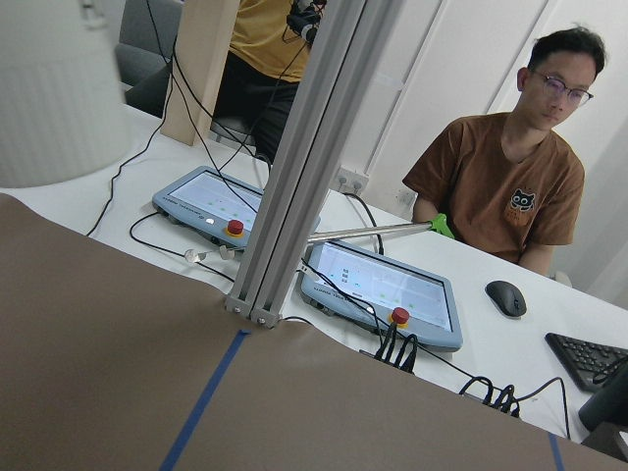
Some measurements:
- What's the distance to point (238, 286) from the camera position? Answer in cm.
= 53.2
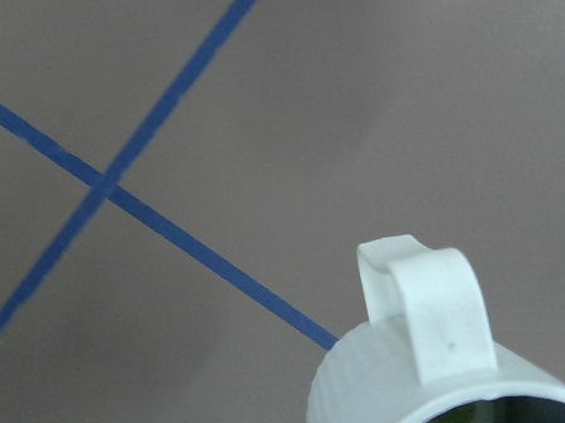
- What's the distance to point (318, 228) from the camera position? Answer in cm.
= 34.7
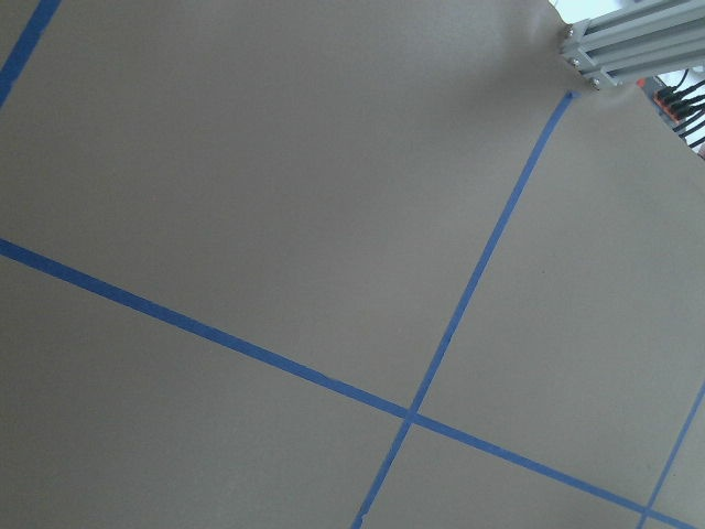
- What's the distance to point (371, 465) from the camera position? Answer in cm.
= 47.3
